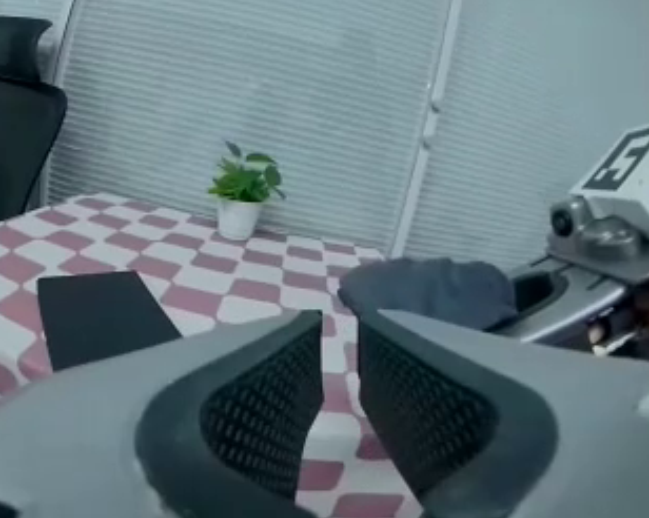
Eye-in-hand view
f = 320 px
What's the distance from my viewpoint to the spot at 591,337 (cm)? 13 centimetres
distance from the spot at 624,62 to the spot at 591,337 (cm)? 138 centimetres
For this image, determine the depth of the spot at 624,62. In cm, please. 74 centimetres
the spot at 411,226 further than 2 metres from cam No
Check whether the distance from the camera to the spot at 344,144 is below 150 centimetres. Yes
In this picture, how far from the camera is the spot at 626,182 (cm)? 12 centimetres
